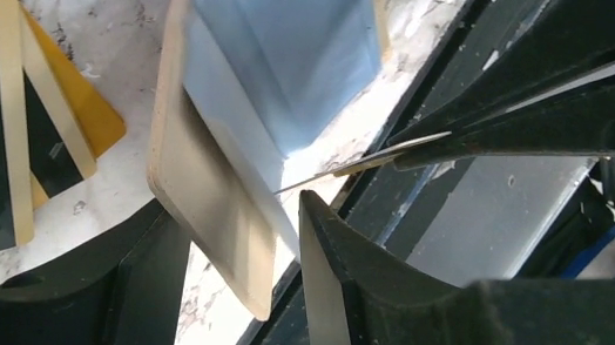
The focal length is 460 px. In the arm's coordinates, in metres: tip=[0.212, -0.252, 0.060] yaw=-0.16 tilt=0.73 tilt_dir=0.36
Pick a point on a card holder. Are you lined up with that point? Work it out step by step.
Card holder: pixel (170, 132)
Going straight down, the gripper lands at: (235, 196)
Offset right in the image ~ -0.023 m
Offset up in the image ~ 0.035 m
Image right, in the arm's axes = (cos(yaw), sin(yaw)) = (cos(-0.16), sin(-0.16)) = (0.987, -0.159)
Image up, in the arm's axes = (-sin(yaw), cos(yaw)) = (0.159, 0.987)
Move = offset right * image right + offset up * image up = -0.023 * (0.987, -0.159) + 0.035 * (0.159, 0.987) = (-0.017, 0.038) m
New position = tip + move = (0.212, -0.252) + (-0.017, 0.038) = (0.195, -0.214) m
Length of the move = sqrt((-0.017)**2 + 0.038**2) = 0.042 m
Lined up (within 0.02 m)? 0.042 >= 0.02, so no
